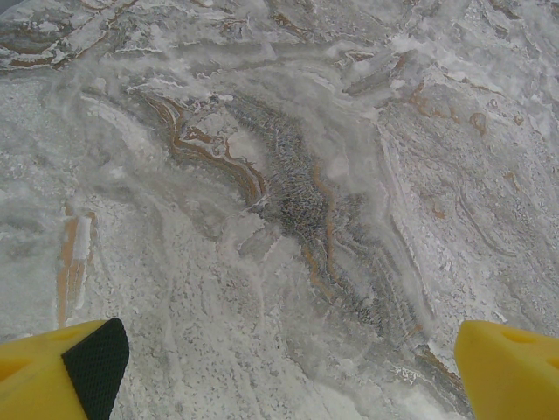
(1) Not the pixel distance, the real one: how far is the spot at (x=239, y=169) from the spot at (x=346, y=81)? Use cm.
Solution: 8.9 cm
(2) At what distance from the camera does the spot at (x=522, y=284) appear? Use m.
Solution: 0.201 m
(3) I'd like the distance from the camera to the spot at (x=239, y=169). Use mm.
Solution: 180 mm
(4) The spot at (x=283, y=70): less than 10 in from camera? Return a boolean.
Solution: true
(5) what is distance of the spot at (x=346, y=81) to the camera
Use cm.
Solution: 21.0 cm
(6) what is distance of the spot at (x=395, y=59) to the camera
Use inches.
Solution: 8.8 in
